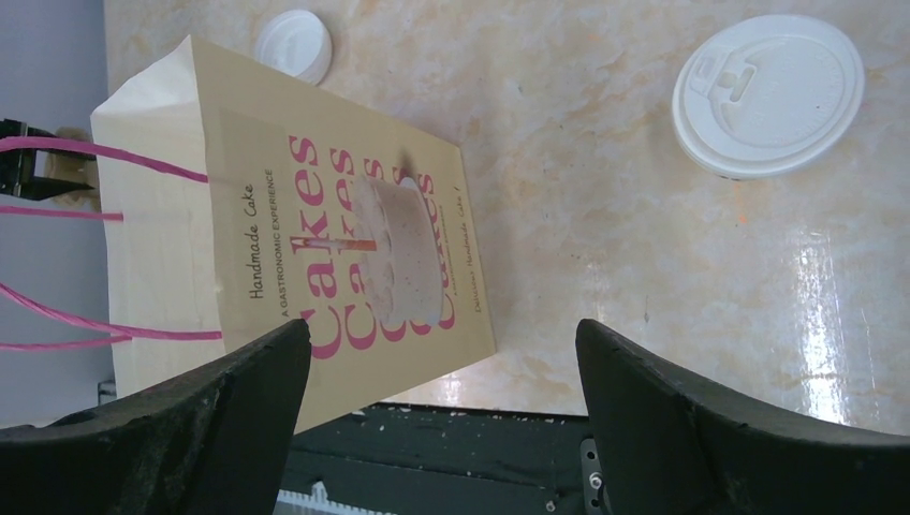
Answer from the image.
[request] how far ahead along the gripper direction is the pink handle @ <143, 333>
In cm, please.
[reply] 2.6
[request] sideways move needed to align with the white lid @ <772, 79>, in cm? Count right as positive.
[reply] 17.4
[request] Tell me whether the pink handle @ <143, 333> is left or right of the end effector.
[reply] left
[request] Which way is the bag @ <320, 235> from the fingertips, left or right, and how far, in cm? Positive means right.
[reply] -7.6
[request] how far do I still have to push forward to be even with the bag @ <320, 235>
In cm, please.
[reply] 10.9
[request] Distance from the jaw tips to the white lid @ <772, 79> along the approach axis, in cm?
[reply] 15.1
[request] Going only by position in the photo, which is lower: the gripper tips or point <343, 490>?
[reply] point <343, 490>
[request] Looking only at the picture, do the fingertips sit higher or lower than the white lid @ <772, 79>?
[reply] lower
